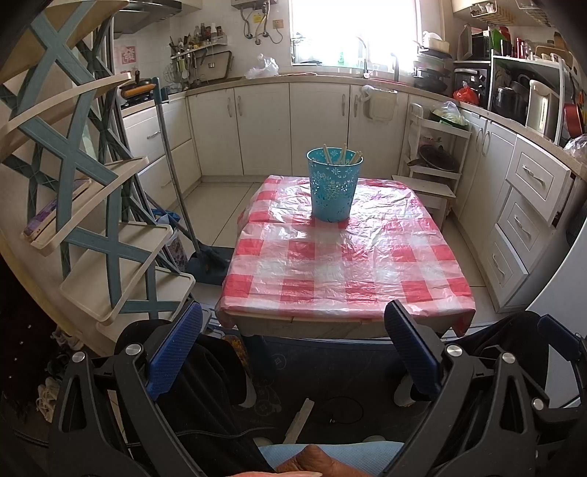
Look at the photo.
The distance from the camera to the blue cup located at (334, 184) is 19.2 inches.
From the viewpoint of this photo, pixel (164, 164) is 48.1 inches away.
Comparing pixel (450, 345) and the red-and-white checked plastic cover located at (367, 264), the smaller distance from the camera belongs to pixel (450, 345).
The camera sees the counter located at (281, 79) at a depth of 45.0 inches.
The segment joining the counter located at (281, 79) and the blue cup located at (334, 184) has a length of 43.0 inches.
The z-distance from the camera to pixel (199, 152) is 61.1 inches.
